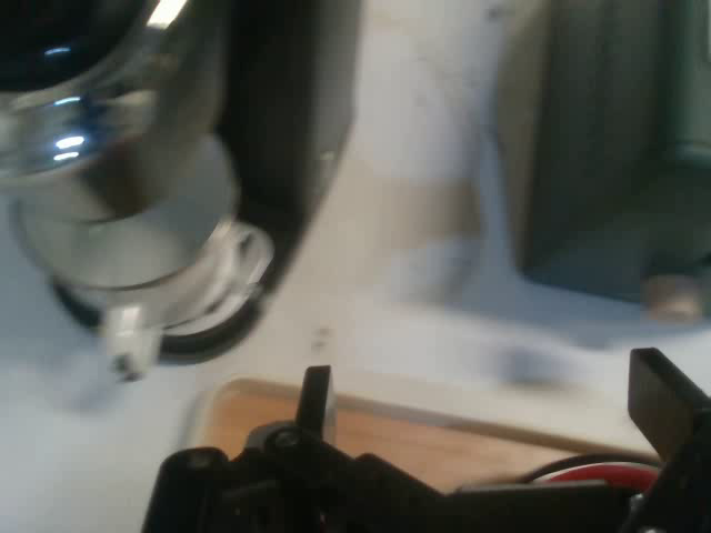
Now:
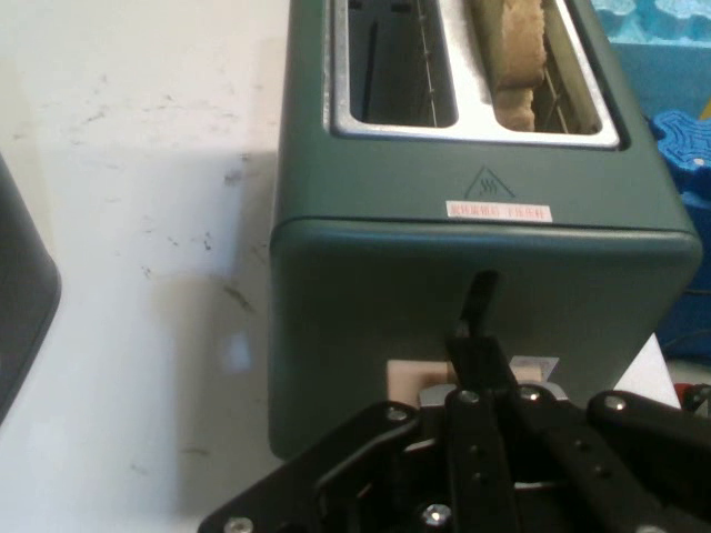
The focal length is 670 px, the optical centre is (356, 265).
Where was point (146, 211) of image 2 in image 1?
[419, 36]
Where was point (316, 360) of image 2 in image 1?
[618, 231]
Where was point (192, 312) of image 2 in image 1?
[458, 143]
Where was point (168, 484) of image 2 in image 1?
[439, 281]
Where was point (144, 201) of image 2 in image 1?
[418, 26]
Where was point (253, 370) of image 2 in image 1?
[505, 203]
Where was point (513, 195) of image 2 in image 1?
out of view
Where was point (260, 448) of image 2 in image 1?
[508, 268]
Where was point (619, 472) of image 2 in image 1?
on the gripper
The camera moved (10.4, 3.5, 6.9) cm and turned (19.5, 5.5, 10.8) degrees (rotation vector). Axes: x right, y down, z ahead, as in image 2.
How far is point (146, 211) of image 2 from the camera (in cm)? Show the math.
Match in image 1: (419, 36)
Lens distortion: small
Without the rotation = (419, 36) rotated by (-19.5, -5.5, -10.8) degrees = (332, 270)
Shift in x = 332 − 146 = 186 px
Pixels from centre = 332 − 356 = -24 px
Depth = (focal length × move right − pixels from centre × move ahead) ÷ shift = (670 × 10.4 − (-24) × 6.9) ÷ 186 = (6968 − (-165.6)) ÷ 186 = 7133.6 ÷ 186 = 38.4 cm
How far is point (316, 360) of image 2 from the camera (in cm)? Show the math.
Match in image 1: (618, 231)
Lens distortion: small
Without the rotation = (618, 231) rotated by (-19.5, -5.5, -10.8) degrees = (563, 417)
Shift in x = 563 − 316 = 247 px
Pixels from centre = 563 − 356 = 207 px
Depth = (focal length × move right − pixels from centre × move ahead) ÷ shift = (670 × 10.4 − 207 × 6.9) ÷ 247 = (6968 − 1428.3) ÷ 247 = 5539.7 ÷ 247 = 22.4 cm
